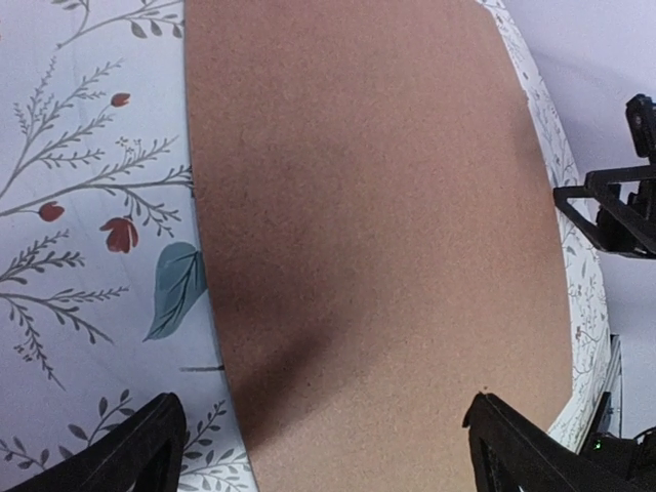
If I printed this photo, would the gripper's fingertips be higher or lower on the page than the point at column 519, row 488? higher
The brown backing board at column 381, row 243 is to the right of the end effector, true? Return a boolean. true
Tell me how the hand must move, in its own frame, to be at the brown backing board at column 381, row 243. right 0.024 meters, up 0.022 meters, forward 0.072 meters
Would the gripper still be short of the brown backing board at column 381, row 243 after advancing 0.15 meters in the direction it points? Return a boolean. false
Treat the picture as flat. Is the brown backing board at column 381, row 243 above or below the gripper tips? above
